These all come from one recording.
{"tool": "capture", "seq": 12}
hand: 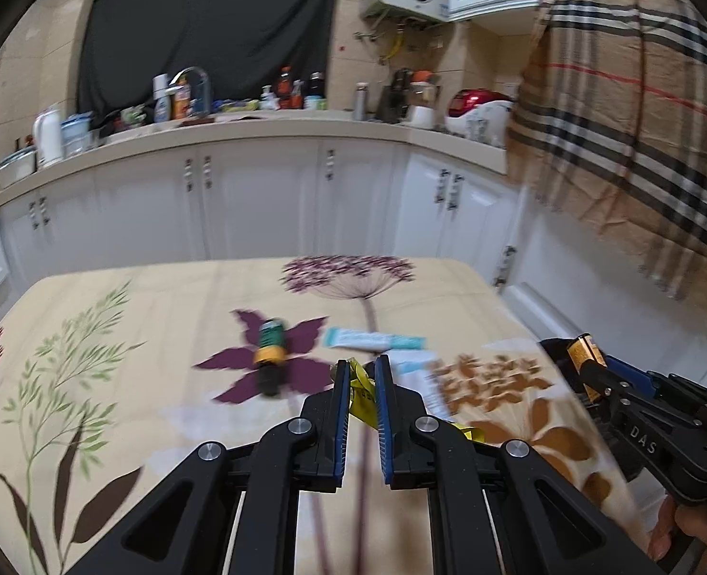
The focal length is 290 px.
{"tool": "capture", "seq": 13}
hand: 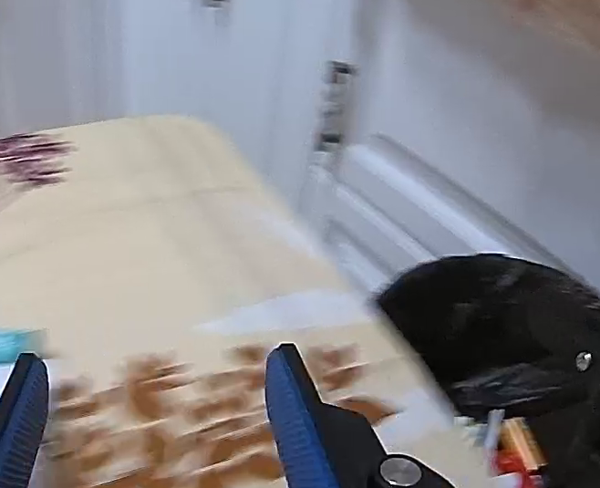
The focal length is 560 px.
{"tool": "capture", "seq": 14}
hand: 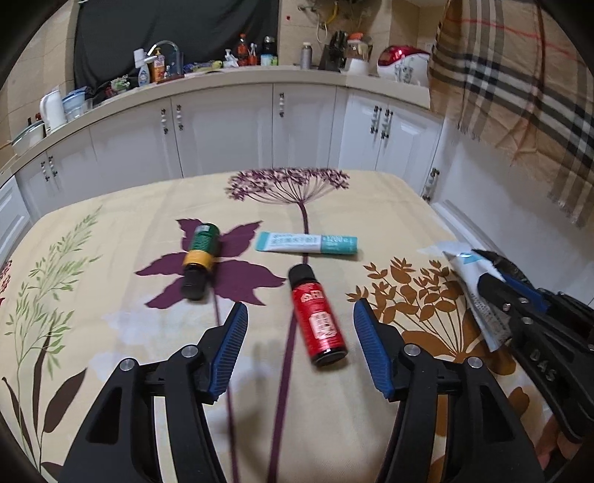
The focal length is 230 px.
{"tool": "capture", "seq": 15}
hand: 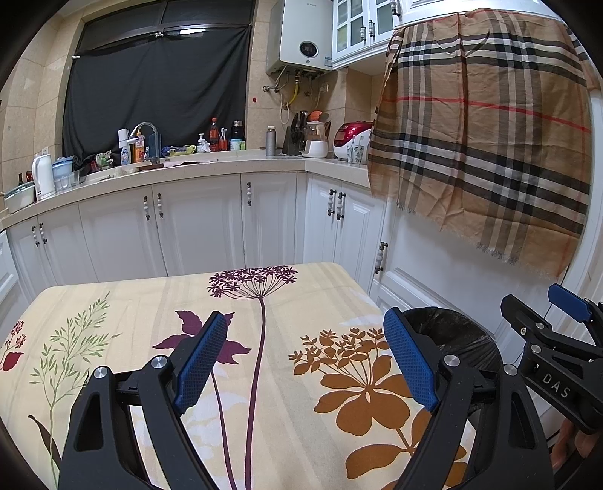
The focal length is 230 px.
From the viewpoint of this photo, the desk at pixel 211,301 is 35 centimeters away.
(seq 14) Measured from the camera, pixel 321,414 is 11 centimeters away.
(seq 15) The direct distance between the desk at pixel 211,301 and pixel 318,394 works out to 23 centimeters.
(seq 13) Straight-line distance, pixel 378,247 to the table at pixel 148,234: 47 centimeters.
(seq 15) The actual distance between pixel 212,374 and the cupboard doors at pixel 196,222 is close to 94 centimeters.
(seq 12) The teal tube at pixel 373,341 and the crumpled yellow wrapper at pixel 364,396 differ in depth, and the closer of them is the crumpled yellow wrapper.
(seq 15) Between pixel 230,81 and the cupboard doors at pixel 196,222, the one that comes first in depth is the cupboard doors at pixel 196,222.
